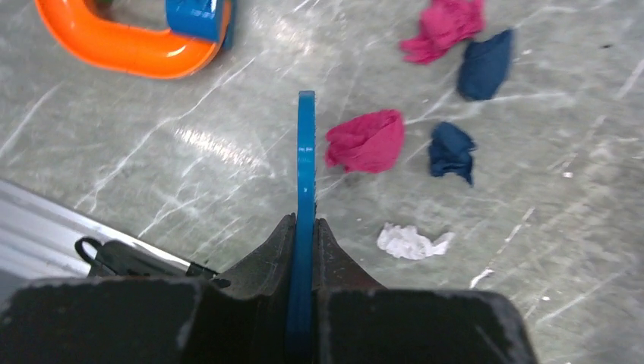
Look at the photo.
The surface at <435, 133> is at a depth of 29.9 centimetres.
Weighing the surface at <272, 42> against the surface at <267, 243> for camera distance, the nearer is the surface at <267, 243>.
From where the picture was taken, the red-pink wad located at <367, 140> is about 26.3 centimetres away.
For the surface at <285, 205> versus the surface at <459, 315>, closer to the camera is the surface at <459, 315>.
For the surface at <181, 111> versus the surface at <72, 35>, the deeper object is the surface at <181, 111>.
